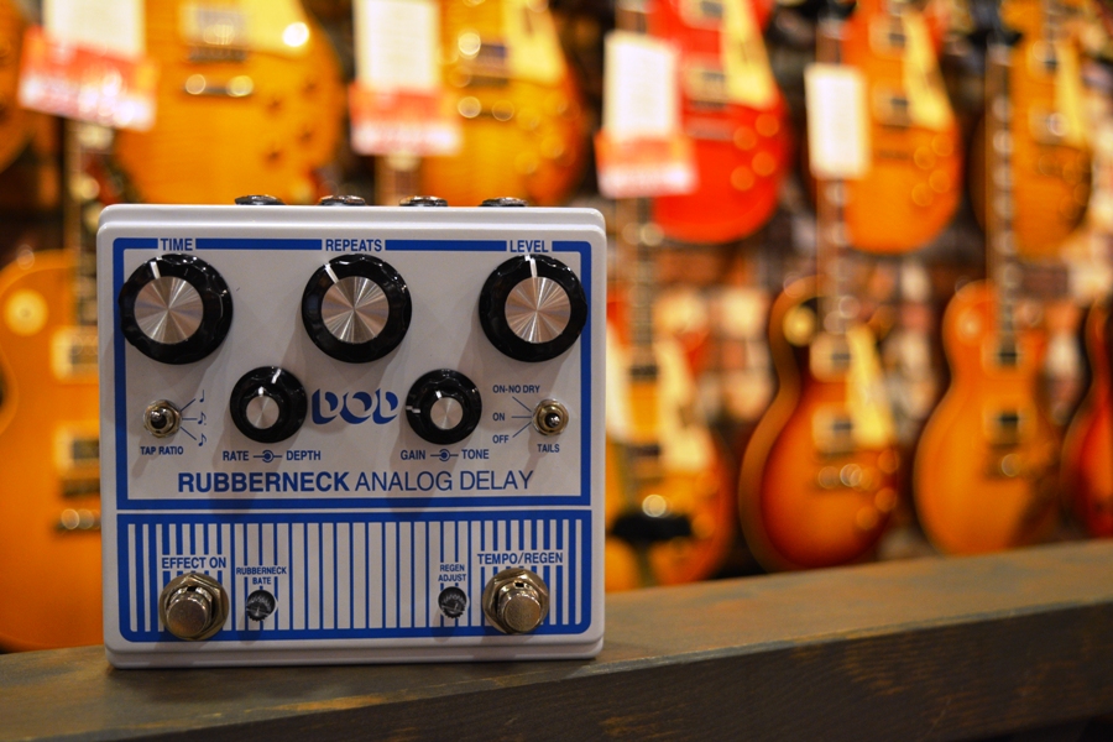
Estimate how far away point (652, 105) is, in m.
2.19
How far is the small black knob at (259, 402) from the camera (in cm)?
39.1
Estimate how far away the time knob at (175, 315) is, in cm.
35.8
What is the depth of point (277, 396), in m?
0.38
